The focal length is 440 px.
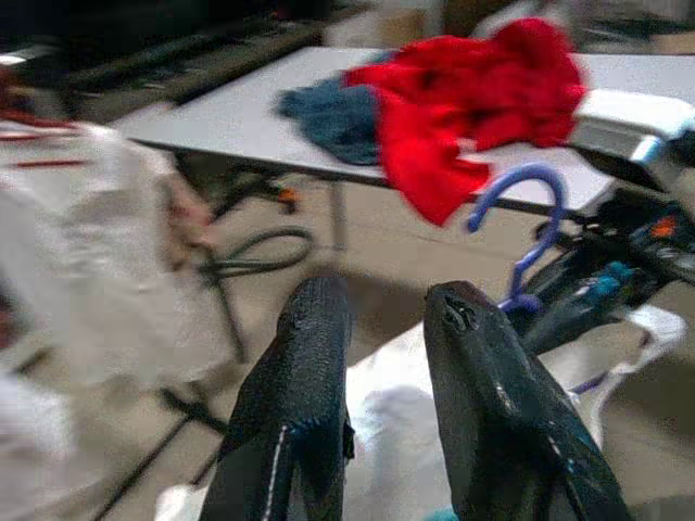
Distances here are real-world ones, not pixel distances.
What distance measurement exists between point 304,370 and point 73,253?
0.764 m

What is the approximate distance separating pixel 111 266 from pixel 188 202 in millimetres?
184

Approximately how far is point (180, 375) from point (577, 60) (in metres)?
0.900

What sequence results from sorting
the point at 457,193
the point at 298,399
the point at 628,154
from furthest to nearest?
the point at 457,193, the point at 628,154, the point at 298,399

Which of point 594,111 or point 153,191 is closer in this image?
point 594,111

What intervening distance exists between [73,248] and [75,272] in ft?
0.154

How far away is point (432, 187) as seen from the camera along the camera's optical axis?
572 millimetres

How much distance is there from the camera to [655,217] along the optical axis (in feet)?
0.711

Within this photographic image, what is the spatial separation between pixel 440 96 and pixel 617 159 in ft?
1.633

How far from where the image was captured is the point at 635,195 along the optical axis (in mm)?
225

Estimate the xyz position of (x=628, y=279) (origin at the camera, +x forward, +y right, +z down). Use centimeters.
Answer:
(21.6, 13.8, 1.0)

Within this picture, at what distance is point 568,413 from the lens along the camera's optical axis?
0.061 meters

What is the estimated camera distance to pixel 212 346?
0.907 meters

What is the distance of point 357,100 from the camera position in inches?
25.38

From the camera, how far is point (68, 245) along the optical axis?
0.684m

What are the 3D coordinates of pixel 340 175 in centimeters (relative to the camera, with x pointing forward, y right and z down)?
(64.4, -1.3, -12.3)

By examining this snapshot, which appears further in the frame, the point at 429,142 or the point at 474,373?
the point at 429,142

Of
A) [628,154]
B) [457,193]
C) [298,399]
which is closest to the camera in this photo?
[298,399]

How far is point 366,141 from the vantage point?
65.9 centimetres

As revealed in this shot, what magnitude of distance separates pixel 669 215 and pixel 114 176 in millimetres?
665

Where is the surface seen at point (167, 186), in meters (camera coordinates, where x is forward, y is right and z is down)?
(0.667, -0.276, -0.111)

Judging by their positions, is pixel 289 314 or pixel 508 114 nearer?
pixel 289 314

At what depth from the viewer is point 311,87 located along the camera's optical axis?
0.812 metres
